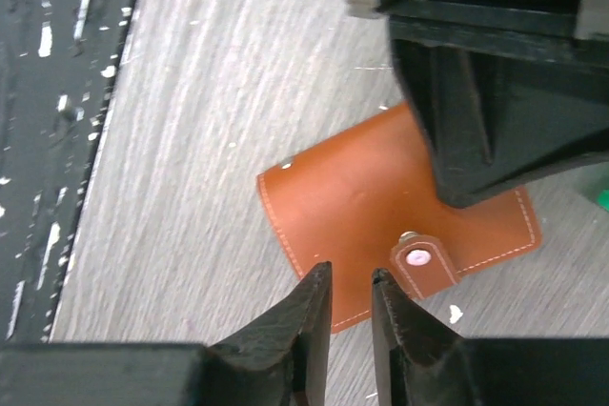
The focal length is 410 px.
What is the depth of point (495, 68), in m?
0.106
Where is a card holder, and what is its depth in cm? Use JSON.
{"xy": [369, 197], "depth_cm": 17.0}
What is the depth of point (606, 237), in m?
0.194
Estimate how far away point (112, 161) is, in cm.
19.5
